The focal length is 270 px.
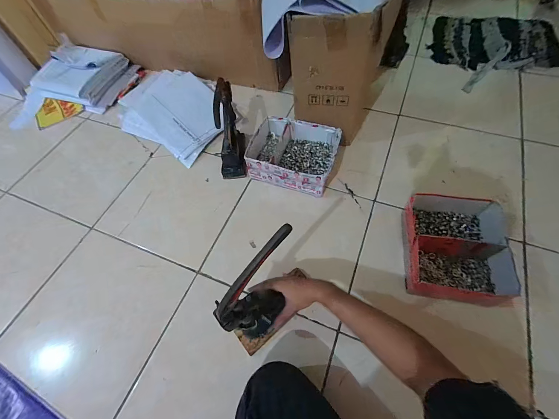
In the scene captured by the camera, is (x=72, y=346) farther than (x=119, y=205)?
No

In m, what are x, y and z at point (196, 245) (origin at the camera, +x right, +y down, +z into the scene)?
(-0.255, 0.109, 0.811)

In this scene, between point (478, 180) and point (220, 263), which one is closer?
point (220, 263)

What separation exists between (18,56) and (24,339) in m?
1.30

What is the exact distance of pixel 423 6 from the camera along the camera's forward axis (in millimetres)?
1388

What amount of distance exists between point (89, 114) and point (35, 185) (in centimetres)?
37.8

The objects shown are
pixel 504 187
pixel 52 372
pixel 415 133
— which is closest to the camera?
pixel 52 372

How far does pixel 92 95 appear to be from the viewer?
111.6 cm

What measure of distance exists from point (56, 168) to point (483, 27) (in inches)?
77.32

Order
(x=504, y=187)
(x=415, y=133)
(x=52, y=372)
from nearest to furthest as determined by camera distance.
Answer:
(x=52, y=372)
(x=504, y=187)
(x=415, y=133)

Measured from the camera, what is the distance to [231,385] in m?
0.60

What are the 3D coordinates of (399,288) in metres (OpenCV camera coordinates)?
(0.309, 0.204, 0.685)

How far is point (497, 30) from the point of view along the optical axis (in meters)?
1.22

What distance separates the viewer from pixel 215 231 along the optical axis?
2.716ft

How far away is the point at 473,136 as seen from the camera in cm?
86.2

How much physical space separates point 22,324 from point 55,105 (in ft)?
3.22

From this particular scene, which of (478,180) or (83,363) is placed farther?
(478,180)

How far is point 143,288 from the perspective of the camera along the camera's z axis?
0.74m

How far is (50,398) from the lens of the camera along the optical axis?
0.62m

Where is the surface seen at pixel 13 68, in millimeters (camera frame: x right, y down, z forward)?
(-1223, -645, 1217)

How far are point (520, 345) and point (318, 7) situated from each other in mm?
874

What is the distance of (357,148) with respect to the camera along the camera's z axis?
37.44 inches

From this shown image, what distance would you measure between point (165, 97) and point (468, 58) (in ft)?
4.16
